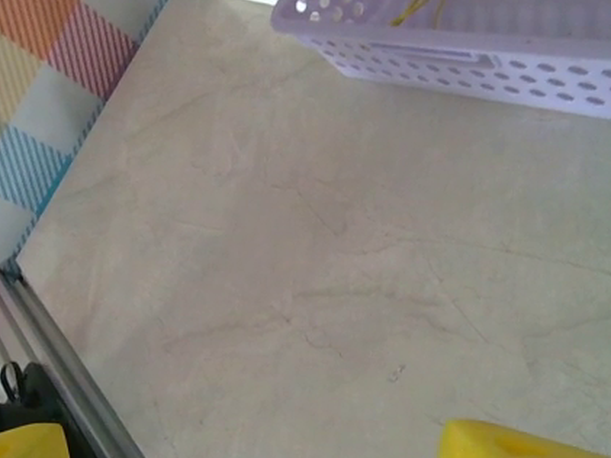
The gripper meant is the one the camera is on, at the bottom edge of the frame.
Query: From the tips of the fingers, how far is it to the lilac basket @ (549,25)? (Unit: centimetres)
Result: 34 centimetres, roughly.
